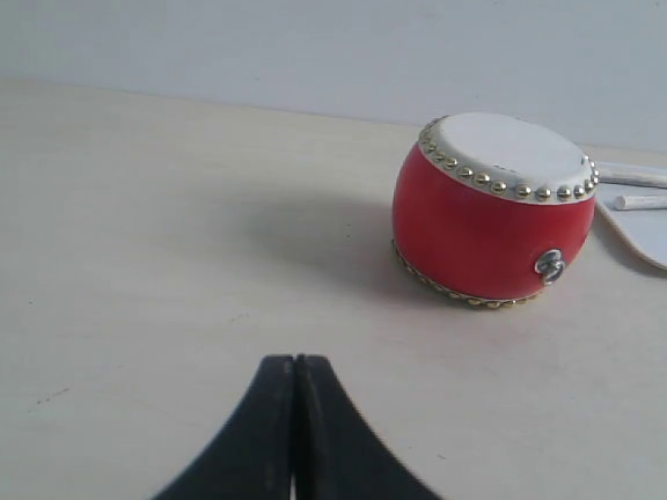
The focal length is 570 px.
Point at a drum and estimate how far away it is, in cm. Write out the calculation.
Position in the image: (493, 207)
Opposite edges: (397, 179), (584, 241)
Span in pixels = √((584 - 397)² + (241 - 179)²) = 197 px
Physical span ≈ 13.1 cm
Distance = focal length × physical span / span in pixels = 570 × 13.1 / 197 = 37.9 cm
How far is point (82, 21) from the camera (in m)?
0.607
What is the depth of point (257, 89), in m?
0.643
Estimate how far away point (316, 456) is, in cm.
8.0
